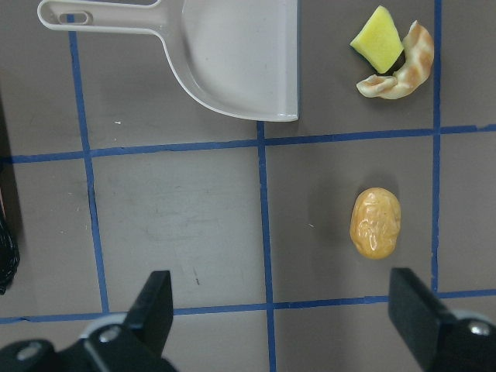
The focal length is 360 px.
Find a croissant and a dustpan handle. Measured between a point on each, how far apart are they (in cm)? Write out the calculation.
Croissant: pixel (414, 73), depth: about 45.8 cm
Dustpan handle: pixel (94, 15), depth: about 40.0 cm
Offset across the image: about 38.3 cm
Depth offset = 45.8 - 40.0 = 5.8 cm
Total distance = sqrt(offset across the image^2 + depth offset^2) = sqrt(38.3^2 + 5.8^2) = 38.7 cm
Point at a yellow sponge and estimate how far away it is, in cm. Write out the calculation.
Location: (377, 43)
Edge pixels: (363, 26), (399, 53)
Size in the image = sqrt((399 - 363)^2 + (53 - 26)^2) = 45 px
Real size: about 5.6 cm
Depth = focal length * real size / size in the image = 360 * 5.6 / 45 = 44.8 cm
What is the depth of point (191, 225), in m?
0.51
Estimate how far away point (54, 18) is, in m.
0.39
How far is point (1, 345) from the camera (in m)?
0.54
